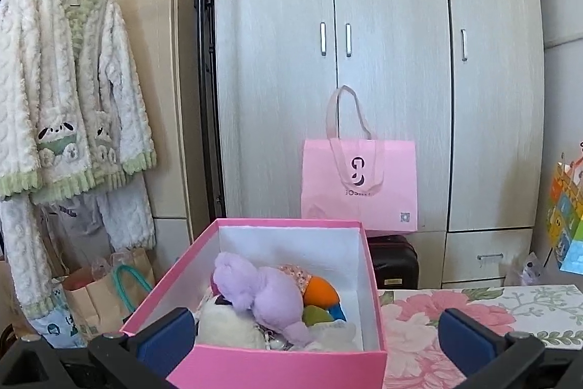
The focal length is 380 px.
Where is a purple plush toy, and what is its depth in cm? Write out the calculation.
Position in the image: (267, 291)
Endpoints: (215, 264), (301, 316)
Apparent size = √((301 − 215)² + (316 − 264)²) = 100 px
Actual size ≈ 9.9 cm
Depth = focal length × actual size ÷ apparent size = 380 × 9.9 ÷ 100 = 37.6 cm
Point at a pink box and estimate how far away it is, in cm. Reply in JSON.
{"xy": [236, 381], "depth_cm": 25.8}
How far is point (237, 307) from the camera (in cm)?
35.0
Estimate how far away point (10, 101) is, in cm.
64.2
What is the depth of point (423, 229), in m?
1.190
